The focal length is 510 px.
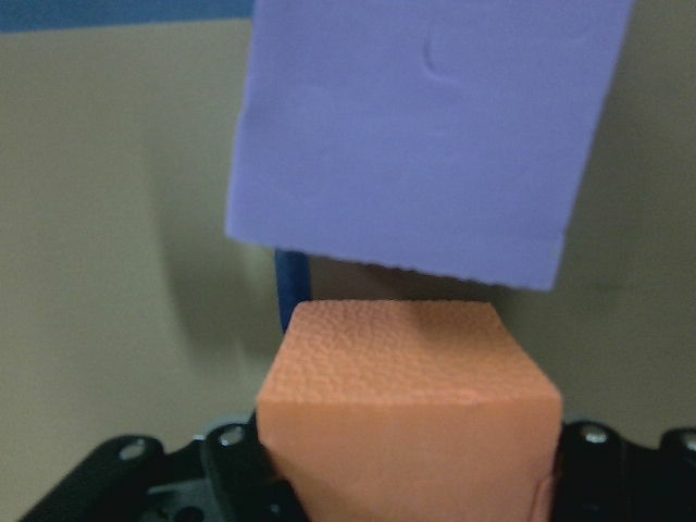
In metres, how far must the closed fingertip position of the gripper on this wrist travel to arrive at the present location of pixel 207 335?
0.061

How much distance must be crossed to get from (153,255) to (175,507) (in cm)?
8.7

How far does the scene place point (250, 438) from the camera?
10.5cm

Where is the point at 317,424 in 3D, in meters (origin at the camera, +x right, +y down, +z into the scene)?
(-0.008, 0.032, 0.098)

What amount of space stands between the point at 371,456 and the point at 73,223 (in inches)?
4.55

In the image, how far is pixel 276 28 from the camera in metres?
0.079

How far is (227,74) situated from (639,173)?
0.122 m

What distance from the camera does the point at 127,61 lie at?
143mm

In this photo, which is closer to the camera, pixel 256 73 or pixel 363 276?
pixel 256 73

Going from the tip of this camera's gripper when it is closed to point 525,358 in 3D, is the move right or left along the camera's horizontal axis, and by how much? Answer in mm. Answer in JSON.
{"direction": "right", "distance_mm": 26}

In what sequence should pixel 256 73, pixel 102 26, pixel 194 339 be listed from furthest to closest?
1. pixel 194 339
2. pixel 102 26
3. pixel 256 73

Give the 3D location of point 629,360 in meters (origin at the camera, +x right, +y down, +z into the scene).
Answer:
(0.087, 0.032, 0.162)

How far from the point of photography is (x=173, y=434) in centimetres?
17.1

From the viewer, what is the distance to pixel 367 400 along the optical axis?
0.097 m

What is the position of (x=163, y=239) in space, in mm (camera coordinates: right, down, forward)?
(-59, -6, 155)

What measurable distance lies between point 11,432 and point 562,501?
17.7 centimetres

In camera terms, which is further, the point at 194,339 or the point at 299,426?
the point at 194,339

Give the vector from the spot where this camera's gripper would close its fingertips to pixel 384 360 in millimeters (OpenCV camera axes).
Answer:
(-5, -16, -47)

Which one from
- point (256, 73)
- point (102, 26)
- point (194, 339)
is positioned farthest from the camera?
point (194, 339)

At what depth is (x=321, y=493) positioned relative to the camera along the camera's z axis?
8.2cm

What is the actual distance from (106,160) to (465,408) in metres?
0.123

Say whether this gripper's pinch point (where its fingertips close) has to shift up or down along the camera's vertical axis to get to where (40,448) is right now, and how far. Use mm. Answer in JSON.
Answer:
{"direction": "down", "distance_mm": 26}

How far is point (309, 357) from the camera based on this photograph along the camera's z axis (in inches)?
4.52

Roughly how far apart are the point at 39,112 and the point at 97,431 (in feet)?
0.339

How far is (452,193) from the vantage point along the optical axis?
85 mm

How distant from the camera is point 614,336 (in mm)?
160

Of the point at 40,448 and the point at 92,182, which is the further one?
the point at 40,448
